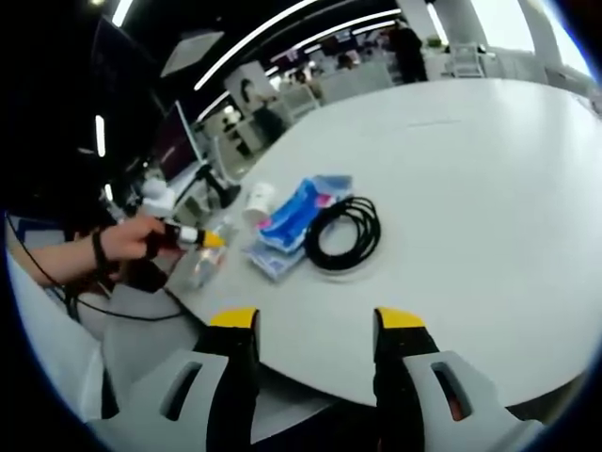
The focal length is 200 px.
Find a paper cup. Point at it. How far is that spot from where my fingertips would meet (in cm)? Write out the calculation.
Where the fingertips would meet: at (326, 302), depth ~ 12.8 cm
Paper cup: at (260, 202), depth ~ 38.0 cm
Forward = object depth - fingertip depth = 38.0 - 12.8 = 25.2 cm
Right of the fingertips ~ -10.9 cm
Down from the fingertips ~ -9.1 cm
Straight-line distance = sqrt(forward**2 + right**2 + down**2) = sqrt(25.2**2 + (-10.9)**2 + (-9.1)**2) = 28.9 cm
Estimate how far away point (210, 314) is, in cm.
29.1
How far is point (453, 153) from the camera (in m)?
0.286
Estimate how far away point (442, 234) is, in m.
0.205
